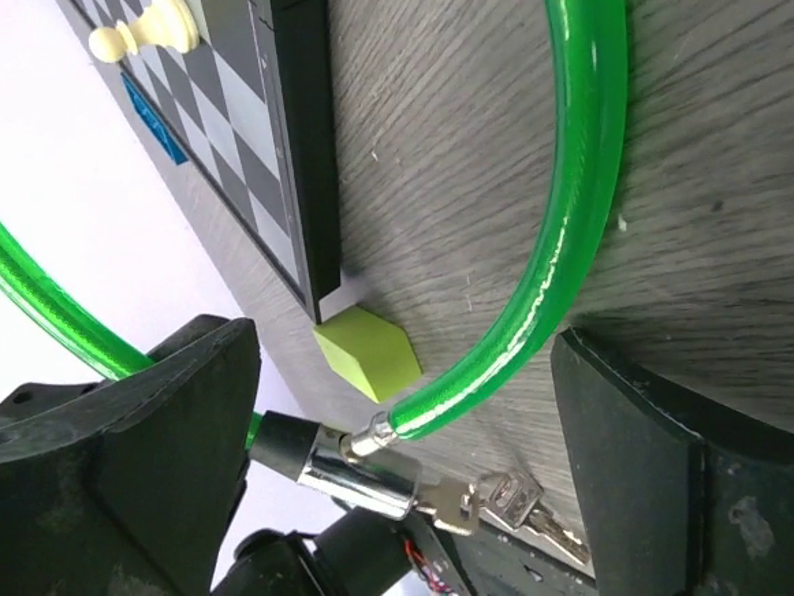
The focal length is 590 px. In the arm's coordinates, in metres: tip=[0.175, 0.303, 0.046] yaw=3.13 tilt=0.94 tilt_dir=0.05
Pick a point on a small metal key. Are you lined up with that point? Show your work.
Small metal key: pixel (510, 492)
Going straight down, the gripper lands at: (505, 274)
Error right in the picture ≈ 0.031 m
Error up in the picture ≈ -0.095 m
Picture right, in the arm's axes = (cos(yaw), sin(yaw)) = (cos(3.13), sin(3.13)) = (-1.000, 0.012)
Picture up, in the arm's axes = (-sin(yaw), cos(yaw)) = (-0.012, -1.000)
Move = error right · picture right + error up · picture up = 0.031 · (-1.000, 0.012) + (-0.095) · (-0.012, -1.000) = (-0.030, 0.095) m
New position = tip + move = (0.175, 0.303) + (-0.030, 0.095) = (0.145, 0.398) m
Distance to move = √((-0.030)² + 0.095²) = 0.100 m
Lined up (within 0.02 m)? 0.100 ≥ 0.02, so no
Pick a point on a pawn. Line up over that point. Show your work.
Pawn: pixel (163, 28)
Going straight down, the gripper lands at: (505, 274)
Error right in the picture ≈ -0.134 m
Error up in the picture ≈ 0.020 m
Picture right, in the arm's axes = (cos(yaw), sin(yaw)) = (cos(3.13), sin(3.13)) = (-1.000, 0.012)
Picture up, in the arm's axes = (-sin(yaw), cos(yaw)) = (-0.012, -1.000)
Move = error right · picture right + error up · picture up = -0.134 · (-1.000, 0.012) + 0.020 · (-0.012, -1.000) = (0.134, -0.022) m
New position = tip + move = (0.175, 0.303) + (0.134, -0.022) = (0.309, 0.281) m
Distance to move = √(0.134² + (-0.022)²) = 0.136 m
Already lined up (within 0.02 m)? 0.136 ≥ 0.02, so no
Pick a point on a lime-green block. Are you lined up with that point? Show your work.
Lime-green block: pixel (365, 343)
Going straight down, the gripper lands at: (505, 274)
Error right in the picture ≈ -0.050 m
Error up in the picture ≈ -0.089 m
Picture right, in the arm's axes = (cos(yaw), sin(yaw)) = (cos(3.13), sin(3.13)) = (-1.000, 0.012)
Picture up, in the arm's axes = (-sin(yaw), cos(yaw)) = (-0.012, -1.000)
Move = error right · picture right + error up · picture up = -0.050 · (-1.000, 0.012) + (-0.089) · (-0.012, -1.000) = (0.051, 0.088) m
New position = tip + move = (0.175, 0.303) + (0.051, 0.088) = (0.226, 0.391) m
Distance to move = √(0.051² + 0.088²) = 0.102 m
Lined up (within 0.02 m)? 0.102 ≥ 0.02, so no
